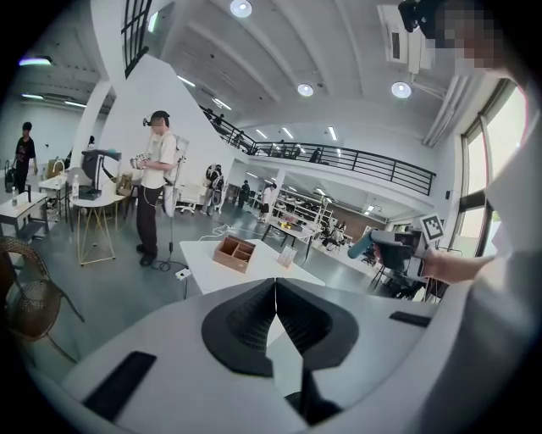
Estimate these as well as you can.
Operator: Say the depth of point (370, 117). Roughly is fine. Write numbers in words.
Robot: three hundred eight centimetres
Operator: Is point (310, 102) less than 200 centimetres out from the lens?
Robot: no
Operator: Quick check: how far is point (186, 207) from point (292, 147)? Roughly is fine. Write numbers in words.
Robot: four hundred fifty-seven centimetres
